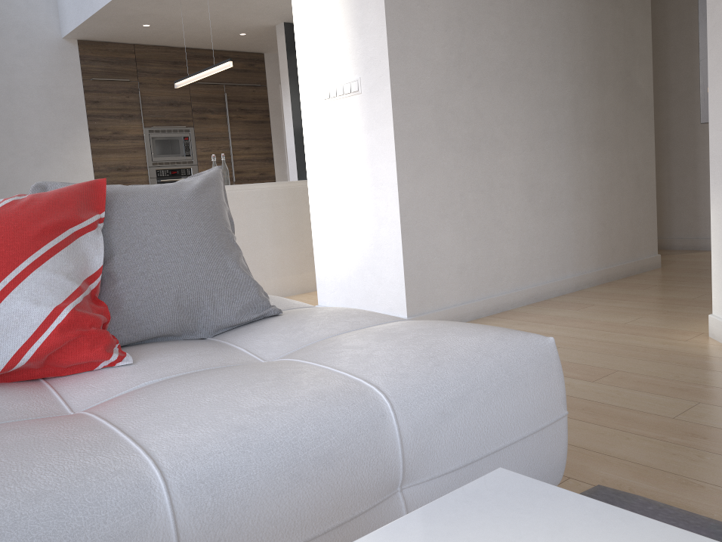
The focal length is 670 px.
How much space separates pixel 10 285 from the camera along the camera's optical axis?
1.32 metres

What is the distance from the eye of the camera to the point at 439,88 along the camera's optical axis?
134 inches

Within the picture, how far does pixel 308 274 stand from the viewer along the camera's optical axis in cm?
510

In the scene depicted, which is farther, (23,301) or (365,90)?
(365,90)

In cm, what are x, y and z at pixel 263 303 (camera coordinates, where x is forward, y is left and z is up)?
(175, 25, -9)

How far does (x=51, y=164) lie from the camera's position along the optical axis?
6.72 meters

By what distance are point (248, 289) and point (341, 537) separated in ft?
2.61

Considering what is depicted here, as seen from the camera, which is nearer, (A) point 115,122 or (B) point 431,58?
(B) point 431,58

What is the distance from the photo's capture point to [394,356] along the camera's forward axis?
51.7 inches

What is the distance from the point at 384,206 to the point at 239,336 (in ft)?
6.05

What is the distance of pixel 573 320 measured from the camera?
3450mm

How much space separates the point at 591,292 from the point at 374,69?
198 cm

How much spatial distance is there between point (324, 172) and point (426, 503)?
2694 mm

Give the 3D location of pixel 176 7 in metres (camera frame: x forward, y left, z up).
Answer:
(5.98, 1.66, 2.37)

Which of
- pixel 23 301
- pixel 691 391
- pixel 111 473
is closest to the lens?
pixel 111 473

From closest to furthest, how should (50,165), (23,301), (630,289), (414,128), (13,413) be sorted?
1. (13,413)
2. (23,301)
3. (414,128)
4. (630,289)
5. (50,165)

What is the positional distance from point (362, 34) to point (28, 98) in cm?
466

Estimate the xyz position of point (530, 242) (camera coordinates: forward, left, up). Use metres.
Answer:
(3.96, -1.00, 0.17)

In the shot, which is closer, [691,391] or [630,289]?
[691,391]

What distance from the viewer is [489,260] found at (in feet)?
12.2

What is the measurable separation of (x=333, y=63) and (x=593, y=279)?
7.22 feet

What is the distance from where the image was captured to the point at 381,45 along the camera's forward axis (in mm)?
3210

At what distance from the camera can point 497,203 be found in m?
3.75
